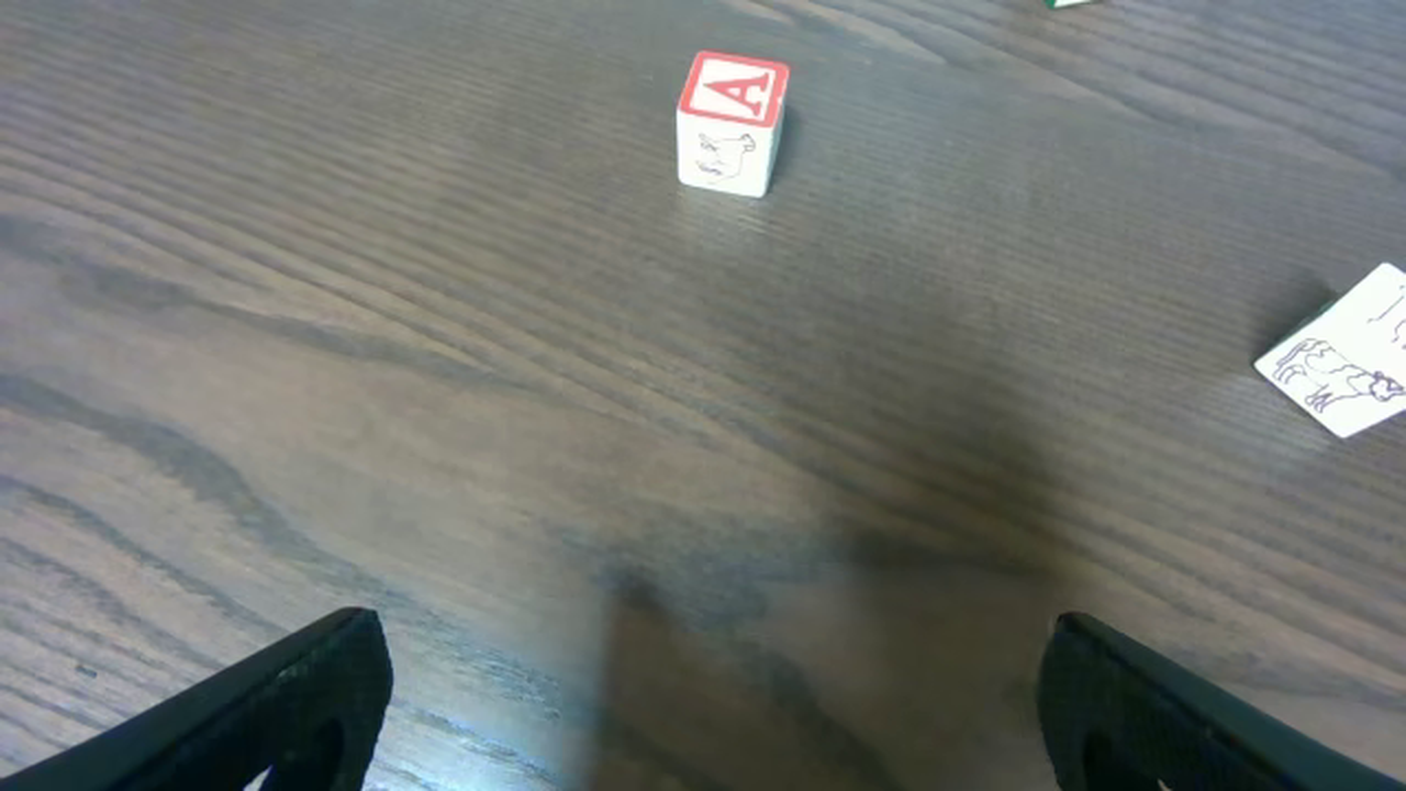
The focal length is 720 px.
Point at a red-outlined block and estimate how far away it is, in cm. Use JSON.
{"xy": [734, 88], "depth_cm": 22.1}
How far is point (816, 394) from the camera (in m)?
0.208
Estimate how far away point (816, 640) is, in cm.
17.7
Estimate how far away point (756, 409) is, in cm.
20.5
